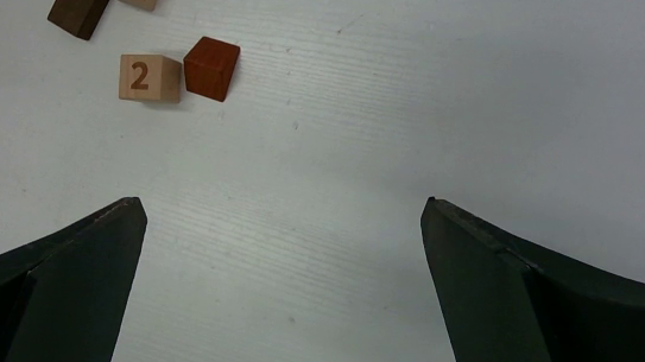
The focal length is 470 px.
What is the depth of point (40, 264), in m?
0.089
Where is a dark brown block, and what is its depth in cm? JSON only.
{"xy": [78, 7], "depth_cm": 32.9}
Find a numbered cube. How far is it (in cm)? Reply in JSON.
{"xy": [150, 76], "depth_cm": 30.2}
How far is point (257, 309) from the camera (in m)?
0.320
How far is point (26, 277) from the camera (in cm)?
8.4
